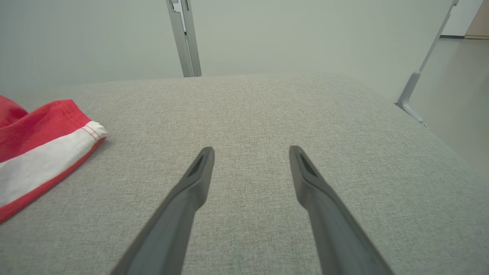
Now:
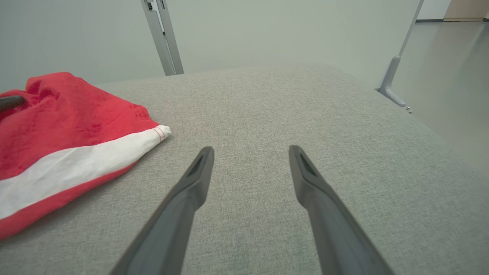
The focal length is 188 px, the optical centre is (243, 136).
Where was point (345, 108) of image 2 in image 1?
[369, 123]
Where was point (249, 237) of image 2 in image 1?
[271, 251]
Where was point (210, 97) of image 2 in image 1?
[231, 102]
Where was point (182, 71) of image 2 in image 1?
[199, 74]
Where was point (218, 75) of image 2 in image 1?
[239, 80]
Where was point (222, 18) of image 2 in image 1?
[244, 24]
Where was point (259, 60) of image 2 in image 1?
[277, 67]
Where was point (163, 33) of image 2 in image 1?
[185, 33]
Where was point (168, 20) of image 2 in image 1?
[191, 22]
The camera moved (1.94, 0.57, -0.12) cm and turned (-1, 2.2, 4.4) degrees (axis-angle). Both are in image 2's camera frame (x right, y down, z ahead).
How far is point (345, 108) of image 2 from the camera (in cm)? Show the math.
Match in image 1: (369, 123)
Lens distortion: small
Corrected for the turn = (369, 123) rotated by (1, -2.2, -4.4) degrees = (358, 111)
Shift in x = 358 − 345 = 13 px
Pixels from centre = 358 − 243 = 115 px
Depth = (focal length × move right − pixels from centre × move ahead) ÷ shift = (188 × 1.94 − 115 × (-0.12)) ÷ 13 = (364.72 − (-13.8)) ÷ 13 = 378.52 ÷ 13 = 29.1 cm
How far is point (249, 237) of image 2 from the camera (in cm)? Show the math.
Match in image 1: (271, 251)
Lens distortion: small
Corrected for the turn = (271, 251) rotated by (1, -2.2, -4.4) degrees = (272, 244)
Shift in x = 272 − 249 = 23 px
Pixels from centre = 272 − 243 = 29 px
Depth = (focal length × move right − pixels from centre × move ahead) ÷ shift = (188 × 1.94 − 29 × (-0.12)) ÷ 23 = (364.72 − (-3.48)) ÷ 23 = 368.2 ÷ 23 = 16.0 cm
